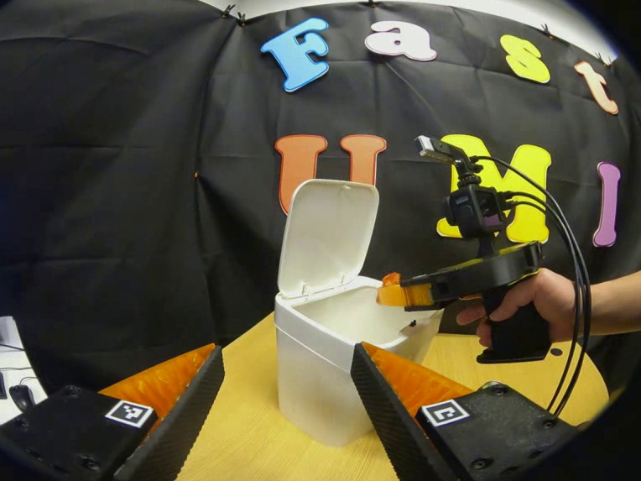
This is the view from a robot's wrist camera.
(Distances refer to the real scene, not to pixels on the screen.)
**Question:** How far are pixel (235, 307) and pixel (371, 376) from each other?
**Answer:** That's roughly 84.3 cm.

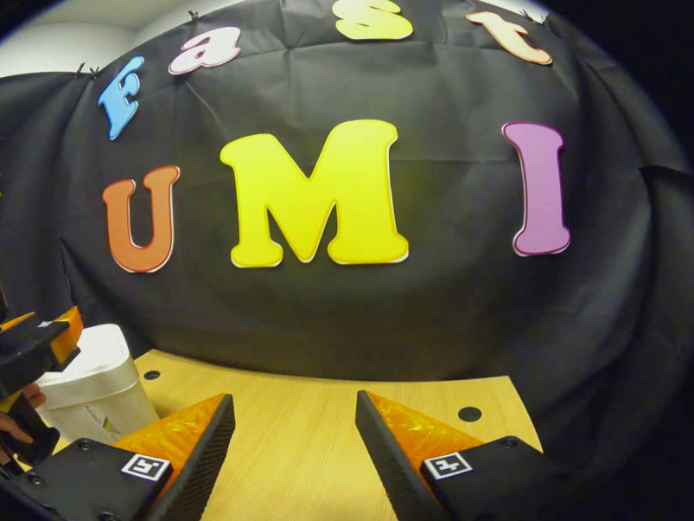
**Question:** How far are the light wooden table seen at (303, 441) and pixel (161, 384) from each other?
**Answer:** That's roughly 42.6 cm.

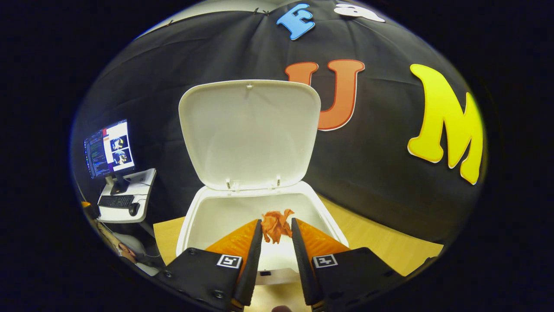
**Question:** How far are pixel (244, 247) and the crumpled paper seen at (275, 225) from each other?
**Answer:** That's roughly 5.6 cm.

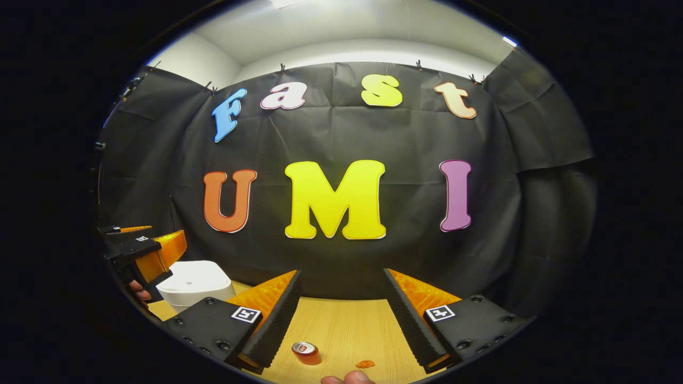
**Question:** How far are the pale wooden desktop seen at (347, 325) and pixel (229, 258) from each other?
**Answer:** That's roughly 58.2 cm.

